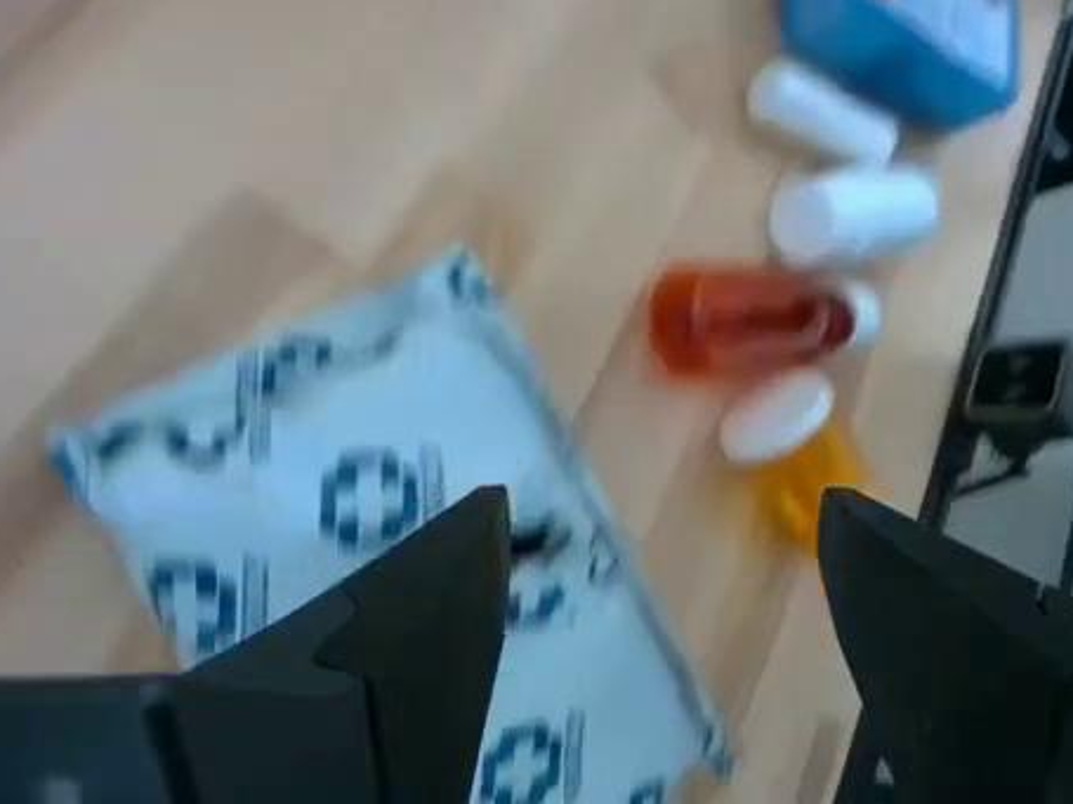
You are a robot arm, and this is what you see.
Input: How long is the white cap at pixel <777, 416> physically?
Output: 4.9 centimeters
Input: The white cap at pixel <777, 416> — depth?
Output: 30.4 centimeters
